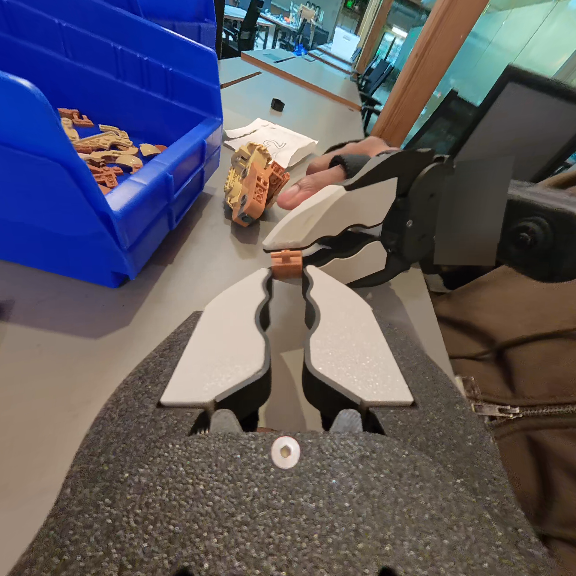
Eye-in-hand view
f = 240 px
Q1. How far does the point at x=278, y=58 lie from the point of view of this shot?
A1. 165.0 cm

Q2. How far does the grey table @ x=93, y=327 lie from the point of view of this shot?
A2. 16.2 cm

Q3. How far does the point at x=364, y=448 lie from the point of view of this shot?
A3. 5.0 cm

